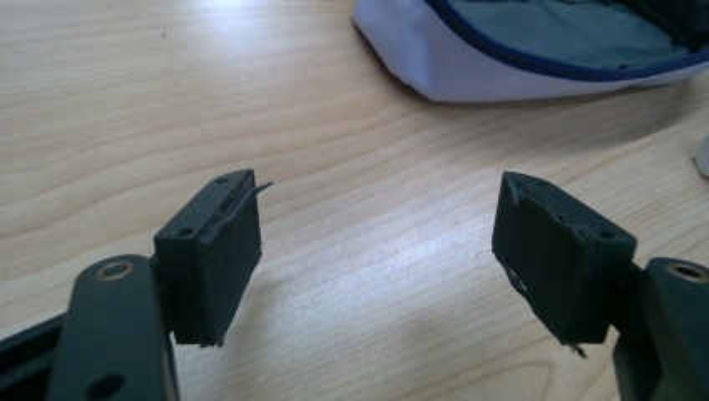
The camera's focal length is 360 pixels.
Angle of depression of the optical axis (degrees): 55°
